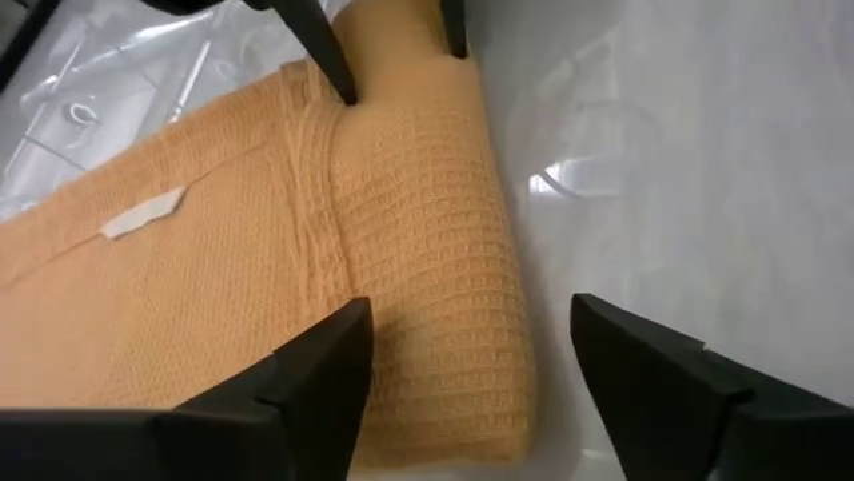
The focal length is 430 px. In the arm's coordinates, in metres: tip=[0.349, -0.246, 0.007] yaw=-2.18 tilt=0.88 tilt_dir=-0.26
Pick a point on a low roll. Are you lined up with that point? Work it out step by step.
Low roll: pixel (427, 267)
Spot straight below the gripper: (475, 324)
Error right in the picture ≈ -0.013 m
Error up in the picture ≈ 0.017 m
Picture right, in the arm's axes = (cos(yaw), sin(yaw)) = (cos(-2.18), sin(-2.18)) = (-0.572, -0.820)
Picture up, in the arm's axes = (-sin(yaw), cos(yaw)) = (0.820, -0.572)
Move = error right × picture right + error up × picture up = -0.013 × (-0.572, -0.820) + 0.017 × (0.820, -0.572) = (0.021, 0.001) m
Goal = tip + move = (0.349, -0.246) + (0.021, 0.001) = (0.370, -0.245) m
Length of the move = √(0.021² + 0.001²) = 0.021 m
Lined up (within 0.02 m)? 0.021 ≥ 0.02, so no
